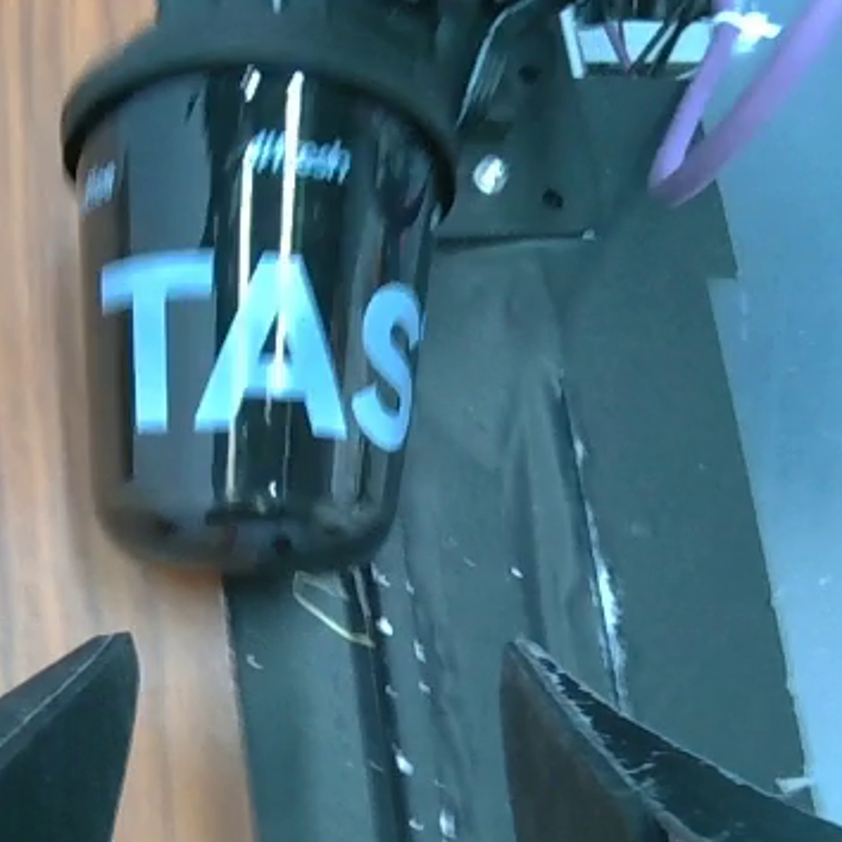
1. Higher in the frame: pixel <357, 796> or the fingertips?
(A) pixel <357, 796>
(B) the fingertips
B
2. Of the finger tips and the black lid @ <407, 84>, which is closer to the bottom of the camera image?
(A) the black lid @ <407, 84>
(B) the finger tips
B
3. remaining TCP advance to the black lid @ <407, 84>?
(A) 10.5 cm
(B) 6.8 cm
A
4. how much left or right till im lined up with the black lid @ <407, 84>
Right 1.7 cm.
